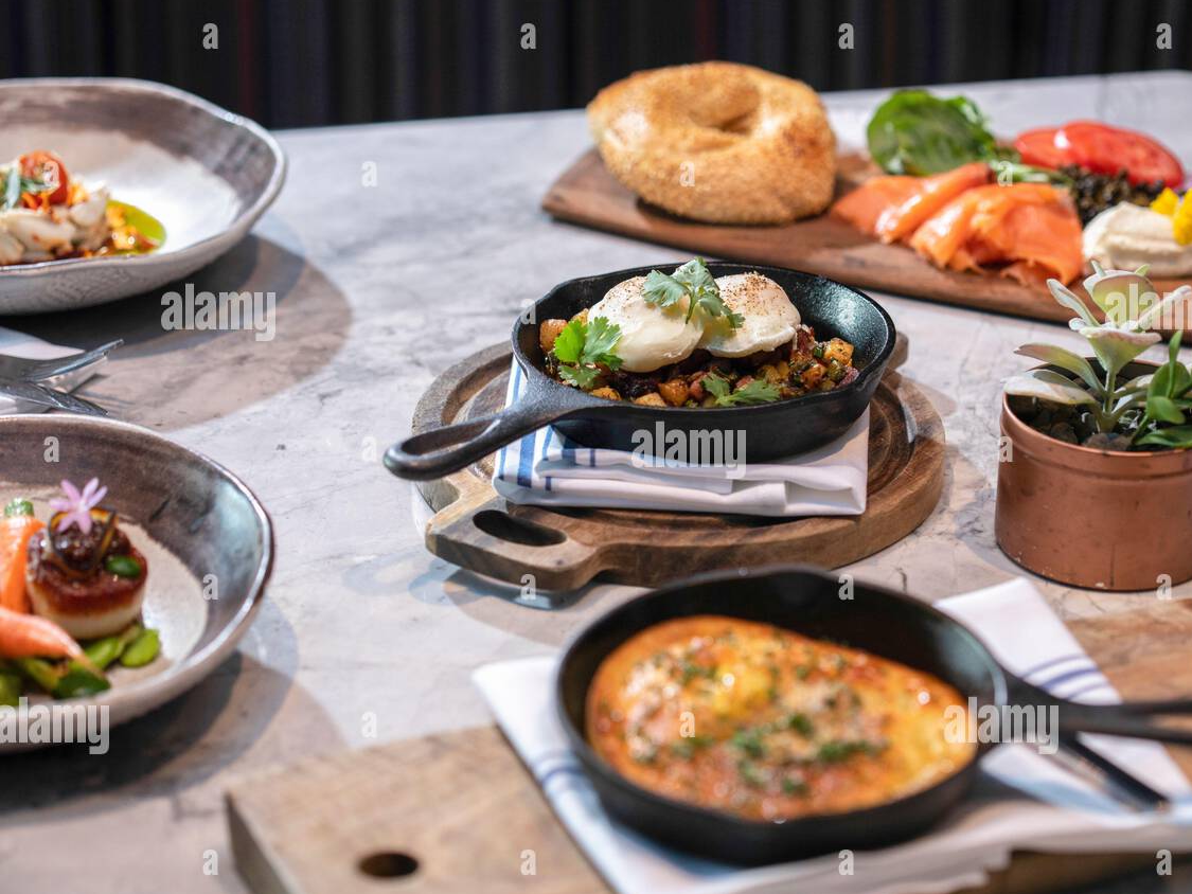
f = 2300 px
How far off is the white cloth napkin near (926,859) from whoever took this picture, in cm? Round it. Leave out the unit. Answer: 74
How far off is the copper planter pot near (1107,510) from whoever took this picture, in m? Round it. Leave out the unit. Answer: 0.91
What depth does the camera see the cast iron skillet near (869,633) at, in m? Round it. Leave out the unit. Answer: 0.81
